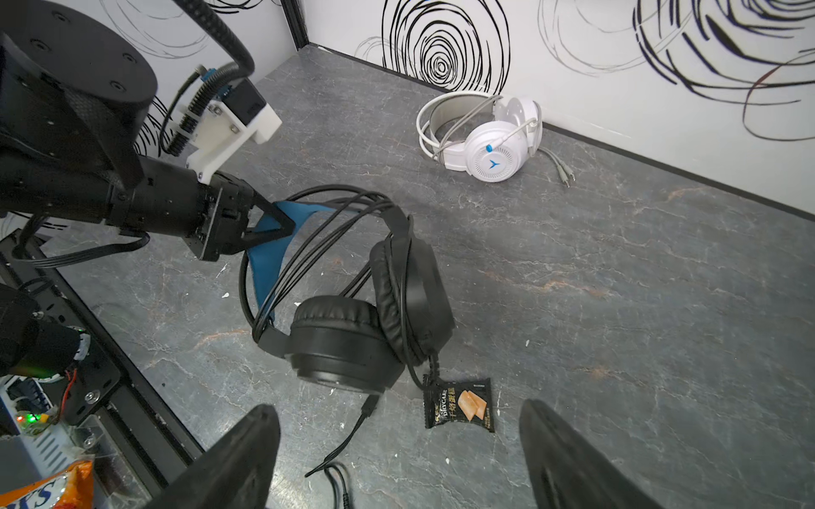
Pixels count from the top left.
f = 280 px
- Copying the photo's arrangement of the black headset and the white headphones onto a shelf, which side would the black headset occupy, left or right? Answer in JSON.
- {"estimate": "left"}
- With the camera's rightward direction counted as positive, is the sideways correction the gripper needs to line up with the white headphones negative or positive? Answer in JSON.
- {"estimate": "positive"}
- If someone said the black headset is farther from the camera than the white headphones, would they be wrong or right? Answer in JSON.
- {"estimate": "wrong"}
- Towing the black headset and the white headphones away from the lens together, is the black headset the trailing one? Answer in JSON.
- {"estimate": "yes"}
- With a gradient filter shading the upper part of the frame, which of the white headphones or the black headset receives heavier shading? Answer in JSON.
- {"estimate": "the white headphones"}
